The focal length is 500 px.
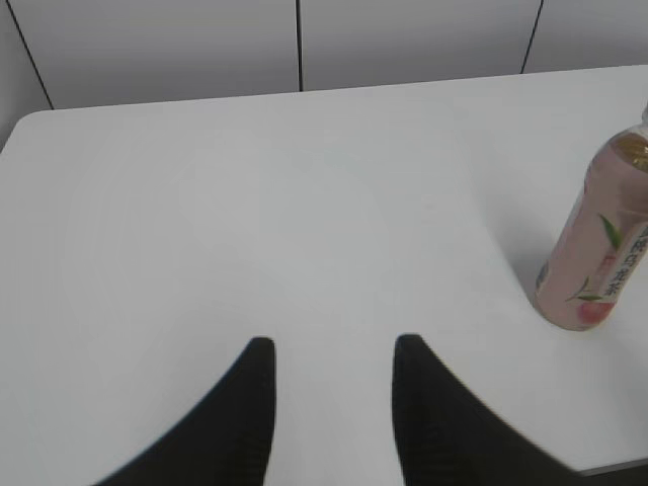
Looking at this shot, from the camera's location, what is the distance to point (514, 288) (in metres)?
0.46

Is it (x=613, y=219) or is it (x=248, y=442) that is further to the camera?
(x=613, y=219)

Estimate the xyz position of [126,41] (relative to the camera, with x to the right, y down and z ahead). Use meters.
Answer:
(-0.285, -0.267, 0.723)

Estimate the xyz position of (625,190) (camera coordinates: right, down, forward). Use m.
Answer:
(0.196, -0.023, 0.327)

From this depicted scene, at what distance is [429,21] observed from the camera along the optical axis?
0.75 m

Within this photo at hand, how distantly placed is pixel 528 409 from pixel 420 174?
0.943 ft

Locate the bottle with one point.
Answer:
[598,244]

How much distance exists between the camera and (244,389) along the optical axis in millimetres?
92

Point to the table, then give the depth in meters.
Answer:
(254, 204), 0.544 meters

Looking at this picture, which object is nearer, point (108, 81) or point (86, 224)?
point (86, 224)

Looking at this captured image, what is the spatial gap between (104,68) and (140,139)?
0.628ft

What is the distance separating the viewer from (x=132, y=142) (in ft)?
2.08

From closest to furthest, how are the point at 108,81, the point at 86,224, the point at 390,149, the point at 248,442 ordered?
the point at 248,442
the point at 86,224
the point at 390,149
the point at 108,81

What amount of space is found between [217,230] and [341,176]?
0.519 feet

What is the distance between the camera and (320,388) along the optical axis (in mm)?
387

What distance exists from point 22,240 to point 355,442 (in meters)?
0.39

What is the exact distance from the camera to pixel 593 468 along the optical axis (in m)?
0.34

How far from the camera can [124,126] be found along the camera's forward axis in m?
0.66

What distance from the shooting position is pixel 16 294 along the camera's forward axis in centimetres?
45.7
